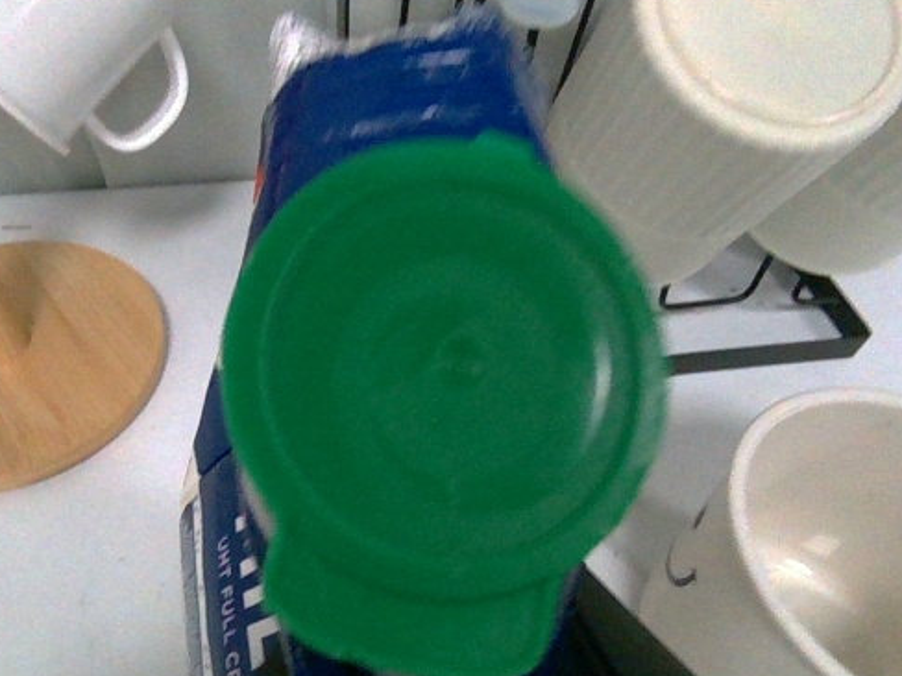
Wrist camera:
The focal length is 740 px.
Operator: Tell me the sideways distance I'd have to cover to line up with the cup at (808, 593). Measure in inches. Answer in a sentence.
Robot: The lateral move that lines the hand up with the cup at (808, 593) is 5.5 in right.
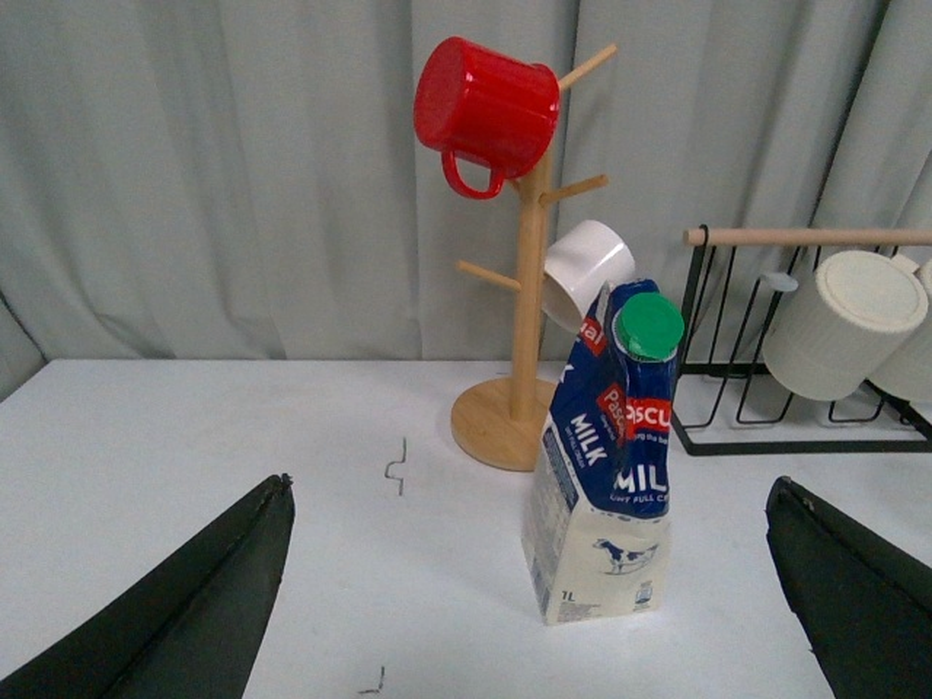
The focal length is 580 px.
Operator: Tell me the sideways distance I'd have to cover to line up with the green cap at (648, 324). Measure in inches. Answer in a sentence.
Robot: The lateral move that lines the hand up with the green cap at (648, 324) is 2.9 in right.
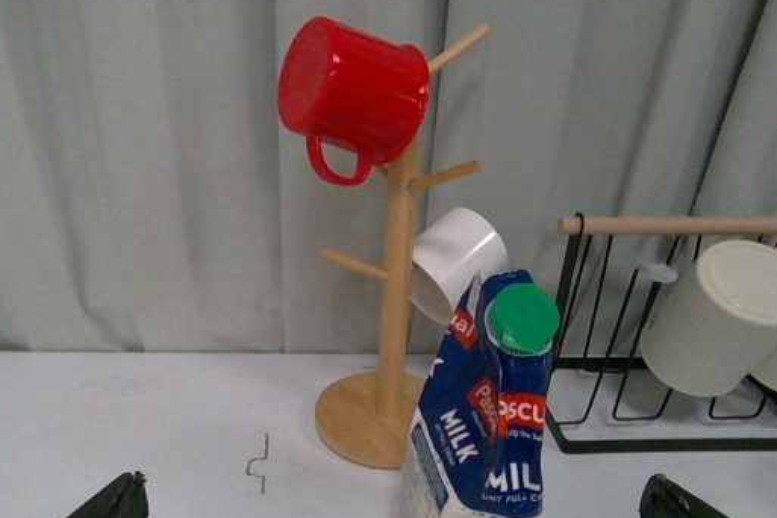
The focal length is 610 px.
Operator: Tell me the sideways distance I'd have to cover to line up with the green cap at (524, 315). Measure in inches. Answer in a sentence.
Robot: The lateral move that lines the hand up with the green cap at (524, 315) is 3.1 in right.
